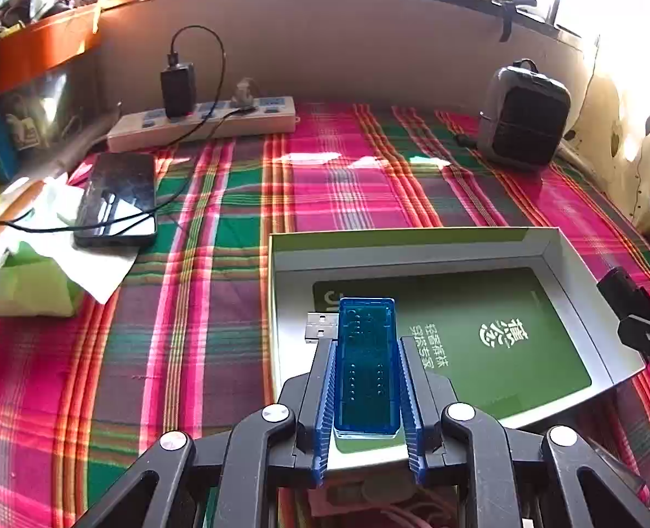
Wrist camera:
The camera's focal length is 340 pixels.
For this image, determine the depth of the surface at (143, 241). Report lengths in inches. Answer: 9.7 in
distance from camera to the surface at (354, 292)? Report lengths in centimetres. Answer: 22.9 cm
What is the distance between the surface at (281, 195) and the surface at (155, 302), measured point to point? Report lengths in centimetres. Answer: 14.9 cm
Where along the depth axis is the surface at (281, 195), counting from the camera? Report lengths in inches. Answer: 12.0 in
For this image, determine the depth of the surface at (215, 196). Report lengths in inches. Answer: 11.7 in
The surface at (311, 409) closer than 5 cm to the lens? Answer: no
